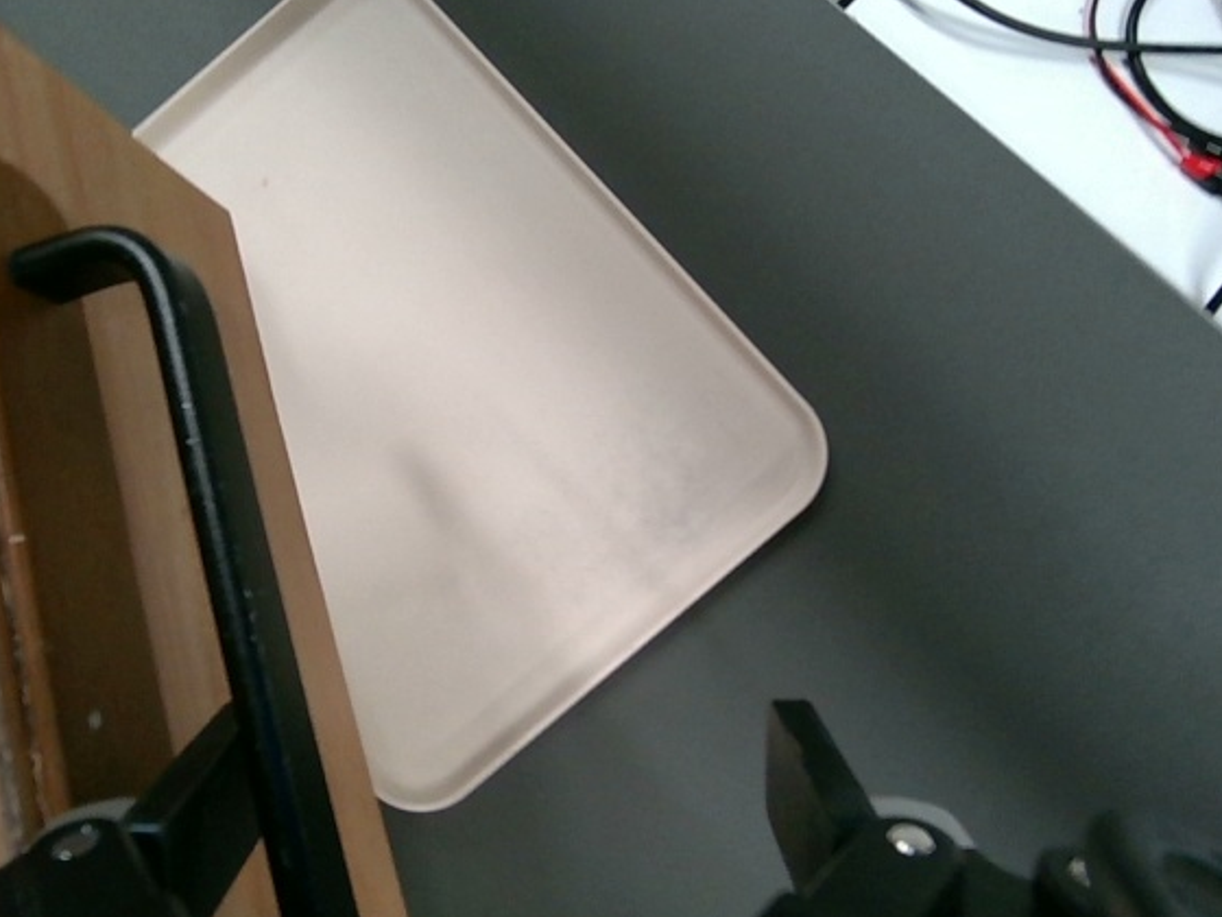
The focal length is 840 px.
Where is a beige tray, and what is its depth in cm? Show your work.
Pixel: (540, 437)
Edge pixels: (170, 103), (637, 650)
Size in the image = sqrt((637 - 170)^2 + (650 - 103)^2) = 719 px
True size: about 38.3 cm
Depth = focal length * true size / size in the image = 840 * 38.3 / 719 = 44.7 cm
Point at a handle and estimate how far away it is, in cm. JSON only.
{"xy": [79, 263], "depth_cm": 15.6}
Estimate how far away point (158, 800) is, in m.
0.109
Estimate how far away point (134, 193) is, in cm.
21.1
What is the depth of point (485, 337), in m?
0.421
